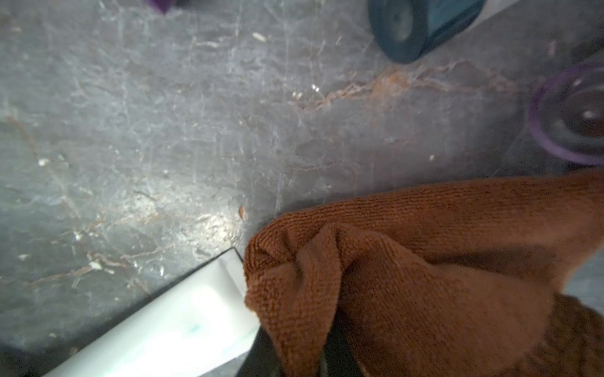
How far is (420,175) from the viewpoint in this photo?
0.096m

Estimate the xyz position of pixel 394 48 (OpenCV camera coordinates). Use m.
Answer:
(0.033, -0.043, 0.071)

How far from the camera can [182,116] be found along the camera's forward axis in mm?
87

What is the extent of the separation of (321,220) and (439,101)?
0.068 metres

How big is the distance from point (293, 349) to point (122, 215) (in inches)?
3.62

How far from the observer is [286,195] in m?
0.096

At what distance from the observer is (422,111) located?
3.52 inches

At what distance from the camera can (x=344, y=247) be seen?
0.080 metres

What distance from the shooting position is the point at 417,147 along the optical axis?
0.093m

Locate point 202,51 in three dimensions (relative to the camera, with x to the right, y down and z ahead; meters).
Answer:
(-0.037, -0.048, 0.082)

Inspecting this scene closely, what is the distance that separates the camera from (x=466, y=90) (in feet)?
0.288

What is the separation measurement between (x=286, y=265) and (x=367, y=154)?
55mm

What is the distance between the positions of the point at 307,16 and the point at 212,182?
2.87 inches

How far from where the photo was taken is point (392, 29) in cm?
6.7

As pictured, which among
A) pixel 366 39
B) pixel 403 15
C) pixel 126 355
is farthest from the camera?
pixel 126 355

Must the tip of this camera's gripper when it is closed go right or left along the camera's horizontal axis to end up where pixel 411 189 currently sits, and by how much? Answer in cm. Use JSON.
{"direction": "right", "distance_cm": 4.9}

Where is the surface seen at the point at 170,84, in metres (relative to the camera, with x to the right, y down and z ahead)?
(-0.051, -0.037, 0.084)

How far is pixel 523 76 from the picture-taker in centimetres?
8.7

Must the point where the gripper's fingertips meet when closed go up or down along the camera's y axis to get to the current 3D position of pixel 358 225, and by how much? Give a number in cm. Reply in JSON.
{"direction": "up", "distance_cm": 3.5}

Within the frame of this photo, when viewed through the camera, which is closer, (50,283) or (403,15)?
(403,15)

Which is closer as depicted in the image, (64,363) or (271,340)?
(271,340)

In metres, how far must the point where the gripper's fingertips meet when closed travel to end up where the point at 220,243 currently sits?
0.045

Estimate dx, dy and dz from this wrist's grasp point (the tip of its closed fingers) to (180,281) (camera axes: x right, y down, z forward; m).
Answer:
(-0.059, -0.006, 0.010)

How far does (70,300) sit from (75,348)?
0.096 ft

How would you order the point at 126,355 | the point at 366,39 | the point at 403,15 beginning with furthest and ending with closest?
1. the point at 126,355
2. the point at 366,39
3. the point at 403,15

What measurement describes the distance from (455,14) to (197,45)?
0.281ft
